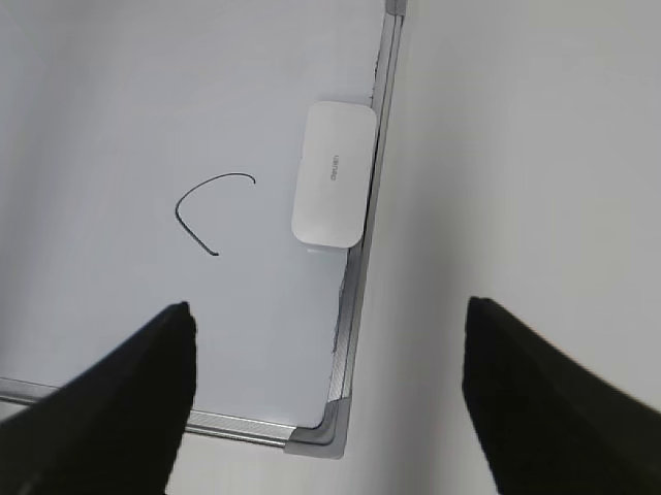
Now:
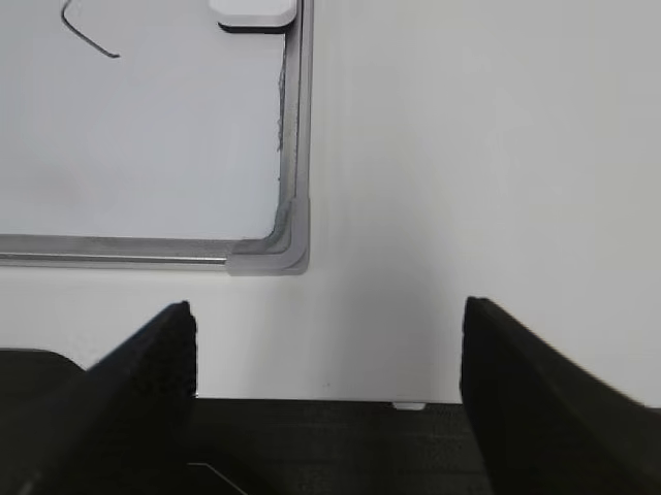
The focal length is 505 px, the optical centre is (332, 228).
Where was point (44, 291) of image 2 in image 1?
hidden
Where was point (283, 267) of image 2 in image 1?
[326, 457]
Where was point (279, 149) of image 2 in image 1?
[333, 351]
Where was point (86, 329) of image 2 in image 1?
[186, 479]
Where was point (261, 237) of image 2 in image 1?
[312, 426]
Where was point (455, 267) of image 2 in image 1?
[452, 466]
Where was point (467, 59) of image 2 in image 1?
[488, 283]
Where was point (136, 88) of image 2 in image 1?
[231, 284]
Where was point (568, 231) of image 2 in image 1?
hidden
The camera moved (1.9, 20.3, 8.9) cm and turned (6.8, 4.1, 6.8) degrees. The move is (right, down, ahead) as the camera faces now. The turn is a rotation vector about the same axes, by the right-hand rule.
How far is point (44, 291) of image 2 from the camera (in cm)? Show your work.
Same point in image 1: hidden, so can't triangulate
Estimated depth ≈ 28.4 cm
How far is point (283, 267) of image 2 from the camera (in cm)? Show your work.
Same point in image 1: (326, 457)
Lens distortion: small
With the camera's turn undone = (326, 457) rotated by (-6.8, -4.1, -6.8) degrees = (321, 535)
Disparity in y = 535 - 267 = 268 px
Pixels from centre = 535 - 228 = 307 px
Depth = (focal length × move down - pixels from centre × move ahead) / disparity = (505 × 20.3 - 307 × 8.9) / 268 = (10251.5 - 2732.3) / 268 = 7519.2 / 268 = 28.1 cm
